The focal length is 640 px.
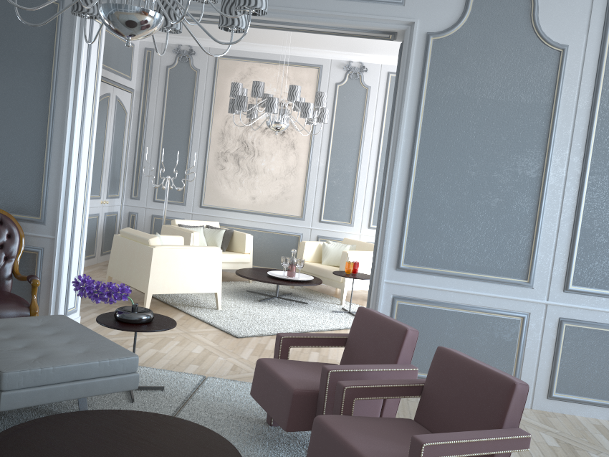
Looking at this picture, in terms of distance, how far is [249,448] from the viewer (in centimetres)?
282

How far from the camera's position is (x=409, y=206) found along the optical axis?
12.8 feet

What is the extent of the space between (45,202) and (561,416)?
349 centimetres

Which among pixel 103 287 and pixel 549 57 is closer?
pixel 103 287

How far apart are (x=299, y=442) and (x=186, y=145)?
5.33 m

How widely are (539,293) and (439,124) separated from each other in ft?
3.88

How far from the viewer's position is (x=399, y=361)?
2.83 m

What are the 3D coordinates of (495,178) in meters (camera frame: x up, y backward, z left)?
(0.30, -3.84, -1.15)

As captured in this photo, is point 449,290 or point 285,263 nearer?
point 449,290

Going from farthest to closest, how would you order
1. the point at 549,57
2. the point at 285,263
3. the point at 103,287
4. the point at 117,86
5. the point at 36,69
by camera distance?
the point at 117,86, the point at 285,263, the point at 36,69, the point at 549,57, the point at 103,287

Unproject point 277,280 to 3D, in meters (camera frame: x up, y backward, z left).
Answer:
(-0.50, -6.12, 0.26)

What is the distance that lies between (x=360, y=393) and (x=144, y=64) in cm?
621

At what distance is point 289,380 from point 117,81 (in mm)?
5404

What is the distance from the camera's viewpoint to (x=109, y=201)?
7.36 meters

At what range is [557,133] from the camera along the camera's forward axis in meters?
3.79

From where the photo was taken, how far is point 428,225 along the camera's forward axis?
390cm

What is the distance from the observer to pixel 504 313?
12.7 ft

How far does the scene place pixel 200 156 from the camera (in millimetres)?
7687

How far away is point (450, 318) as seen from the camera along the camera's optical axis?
392 centimetres

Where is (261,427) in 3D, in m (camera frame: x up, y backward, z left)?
(-0.97, -3.08, 0.21)

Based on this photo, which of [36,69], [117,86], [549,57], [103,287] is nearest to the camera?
[103,287]

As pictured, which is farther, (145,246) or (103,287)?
(145,246)

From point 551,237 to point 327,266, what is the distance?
3272 millimetres
